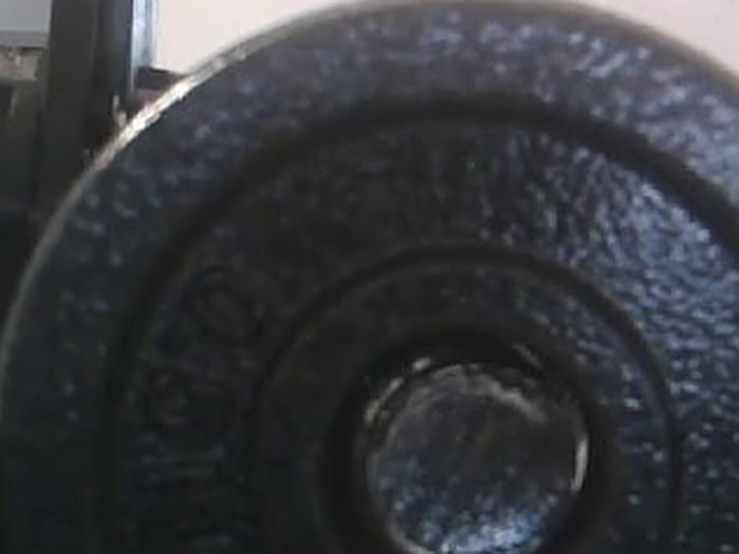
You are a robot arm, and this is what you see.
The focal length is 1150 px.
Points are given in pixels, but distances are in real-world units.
Report the point-to-point distance between the spot at pixel [714, 466] and the spot at pixel [164, 531]. A rough figure will do. Tell me briefly.
=> It's about 5 cm.
please estimate depth for the black plate at pixel [627, 286]
A rough figure will do. Tell me briefly.
=> Around 9 cm.
What is the distance between the spot at pixel [281, 541] and the black plate at pixel [627, 286], measured point to point? A rough figure will do. Tell me briefly.
=> approx 4 cm
How far away does the spot at pixel [714, 466] sit from the point where this was shot? A rough figure will do. Tell me briefly.
=> Close to 10 cm.
